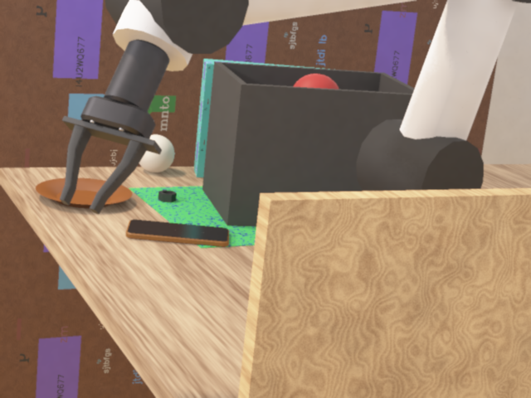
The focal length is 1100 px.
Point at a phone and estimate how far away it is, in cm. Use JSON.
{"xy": [177, 233], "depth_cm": 159.3}
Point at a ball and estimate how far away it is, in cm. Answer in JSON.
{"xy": [158, 160], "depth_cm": 191.2}
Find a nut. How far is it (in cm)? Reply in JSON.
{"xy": [167, 196], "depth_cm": 176.6}
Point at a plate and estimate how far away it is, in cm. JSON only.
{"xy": [82, 191], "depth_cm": 176.7}
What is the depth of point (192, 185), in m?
1.89
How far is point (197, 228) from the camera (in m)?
1.62
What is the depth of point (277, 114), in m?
1.65
